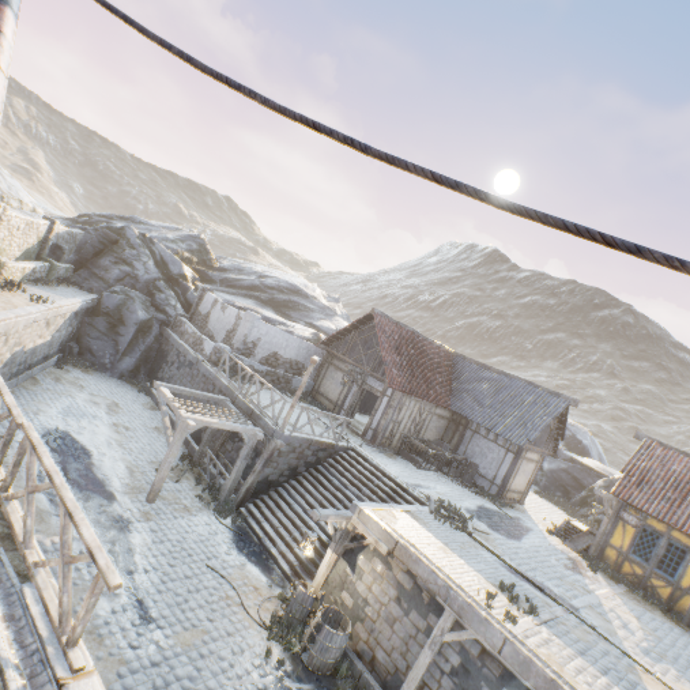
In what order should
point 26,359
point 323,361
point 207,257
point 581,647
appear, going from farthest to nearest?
point 207,257 > point 323,361 > point 26,359 > point 581,647

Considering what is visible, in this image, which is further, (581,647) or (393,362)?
(393,362)

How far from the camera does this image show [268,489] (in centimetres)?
1674

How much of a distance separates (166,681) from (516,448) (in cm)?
1758

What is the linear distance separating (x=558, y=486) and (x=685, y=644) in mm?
17416

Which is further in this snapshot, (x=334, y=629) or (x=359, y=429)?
(x=359, y=429)

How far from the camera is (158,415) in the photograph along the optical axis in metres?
21.5

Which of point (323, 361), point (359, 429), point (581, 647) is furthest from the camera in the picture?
point (323, 361)

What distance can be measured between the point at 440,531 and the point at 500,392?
11558 mm

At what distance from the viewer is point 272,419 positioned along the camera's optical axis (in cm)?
1663

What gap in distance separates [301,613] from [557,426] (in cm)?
1717

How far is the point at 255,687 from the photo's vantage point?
31.0ft

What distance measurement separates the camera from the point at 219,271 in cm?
3852

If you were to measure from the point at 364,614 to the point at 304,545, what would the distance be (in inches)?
92.0

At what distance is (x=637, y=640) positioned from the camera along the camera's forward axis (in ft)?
41.1

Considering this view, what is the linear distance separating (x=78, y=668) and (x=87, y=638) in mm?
5534

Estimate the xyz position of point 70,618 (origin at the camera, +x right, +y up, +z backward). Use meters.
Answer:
(-3.03, -3.01, -4.83)

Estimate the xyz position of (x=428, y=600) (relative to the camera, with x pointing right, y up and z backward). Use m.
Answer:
(2.01, -6.22, -10.77)

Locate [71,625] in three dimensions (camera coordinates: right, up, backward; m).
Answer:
(-3.00, -3.07, -4.81)

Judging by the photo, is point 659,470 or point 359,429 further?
point 359,429

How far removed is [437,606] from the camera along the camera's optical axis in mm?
10591

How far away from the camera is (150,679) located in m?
8.54

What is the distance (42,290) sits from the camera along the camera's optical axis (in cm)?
2086
